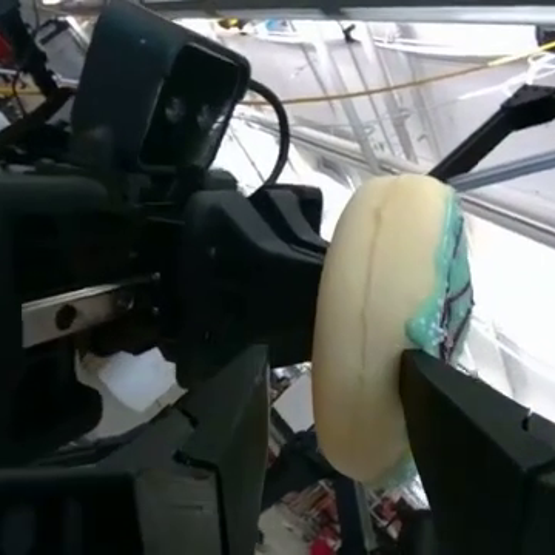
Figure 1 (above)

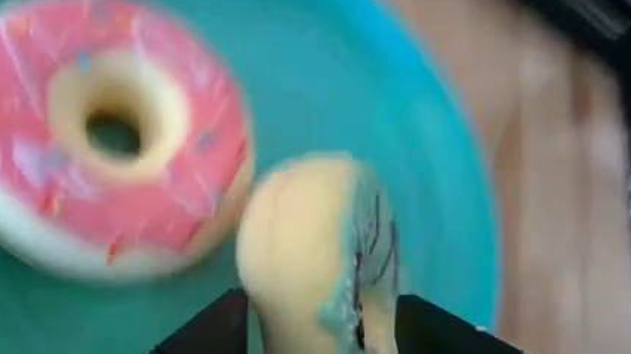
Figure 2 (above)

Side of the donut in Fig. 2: left.
